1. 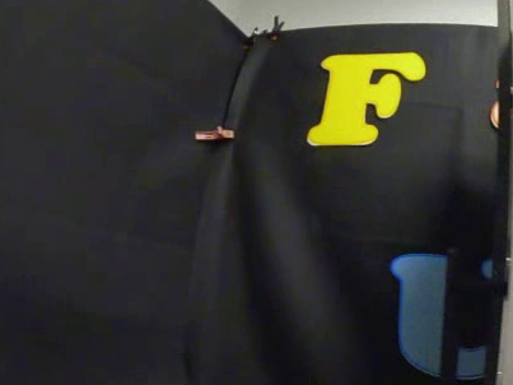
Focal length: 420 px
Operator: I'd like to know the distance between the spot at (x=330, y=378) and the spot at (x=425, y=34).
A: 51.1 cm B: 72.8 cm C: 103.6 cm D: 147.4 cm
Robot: C: 103.6 cm
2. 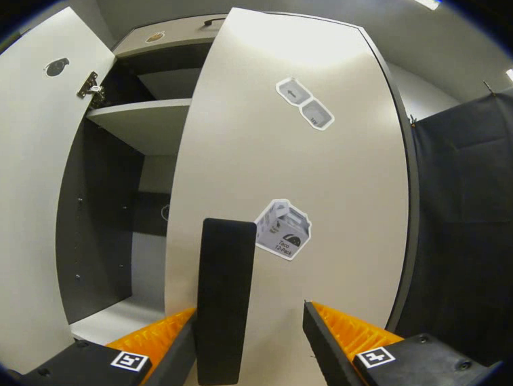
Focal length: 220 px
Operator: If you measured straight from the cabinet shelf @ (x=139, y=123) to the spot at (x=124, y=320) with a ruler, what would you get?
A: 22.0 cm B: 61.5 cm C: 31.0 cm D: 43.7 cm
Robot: D: 43.7 cm
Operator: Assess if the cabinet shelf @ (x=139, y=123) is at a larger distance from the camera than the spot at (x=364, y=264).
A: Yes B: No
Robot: A: Yes
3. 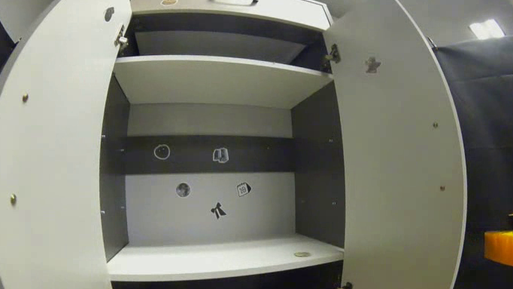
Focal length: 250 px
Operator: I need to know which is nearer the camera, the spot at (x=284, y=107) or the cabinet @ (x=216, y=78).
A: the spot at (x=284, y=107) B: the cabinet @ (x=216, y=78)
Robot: B: the cabinet @ (x=216, y=78)
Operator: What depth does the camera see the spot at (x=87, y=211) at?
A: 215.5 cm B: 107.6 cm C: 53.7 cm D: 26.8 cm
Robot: D: 26.8 cm
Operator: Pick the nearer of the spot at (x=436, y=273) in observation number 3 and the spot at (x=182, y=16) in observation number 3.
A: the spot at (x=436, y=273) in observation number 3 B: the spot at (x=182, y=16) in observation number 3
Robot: A: the spot at (x=436, y=273) in observation number 3
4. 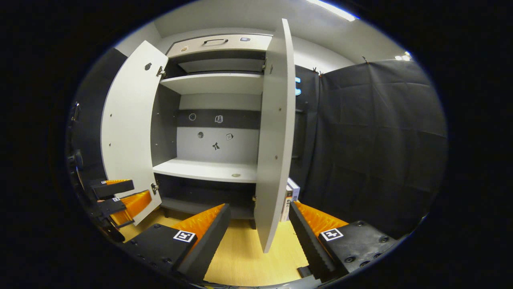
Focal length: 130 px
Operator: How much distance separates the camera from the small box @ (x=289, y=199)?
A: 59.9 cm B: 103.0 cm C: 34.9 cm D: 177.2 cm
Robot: A: 59.9 cm
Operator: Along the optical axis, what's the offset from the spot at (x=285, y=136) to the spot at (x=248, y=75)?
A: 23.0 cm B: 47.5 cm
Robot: A: 23.0 cm
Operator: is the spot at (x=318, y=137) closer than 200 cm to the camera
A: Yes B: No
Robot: A: Yes
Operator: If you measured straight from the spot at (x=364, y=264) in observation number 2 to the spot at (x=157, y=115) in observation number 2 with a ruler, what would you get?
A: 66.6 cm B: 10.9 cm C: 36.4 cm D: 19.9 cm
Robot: C: 36.4 cm
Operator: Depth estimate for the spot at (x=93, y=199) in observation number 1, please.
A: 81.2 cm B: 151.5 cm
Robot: A: 81.2 cm
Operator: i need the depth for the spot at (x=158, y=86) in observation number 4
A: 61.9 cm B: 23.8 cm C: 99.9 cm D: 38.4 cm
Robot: D: 38.4 cm
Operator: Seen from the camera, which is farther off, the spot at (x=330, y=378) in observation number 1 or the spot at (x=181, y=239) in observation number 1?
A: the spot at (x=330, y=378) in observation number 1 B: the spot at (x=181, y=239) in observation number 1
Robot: B: the spot at (x=181, y=239) in observation number 1
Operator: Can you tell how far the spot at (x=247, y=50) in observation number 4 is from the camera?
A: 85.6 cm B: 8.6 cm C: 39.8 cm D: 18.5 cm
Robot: C: 39.8 cm
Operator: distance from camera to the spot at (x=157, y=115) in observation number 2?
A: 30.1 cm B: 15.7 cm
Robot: A: 30.1 cm
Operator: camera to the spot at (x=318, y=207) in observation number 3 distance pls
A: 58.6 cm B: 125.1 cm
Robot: A: 58.6 cm
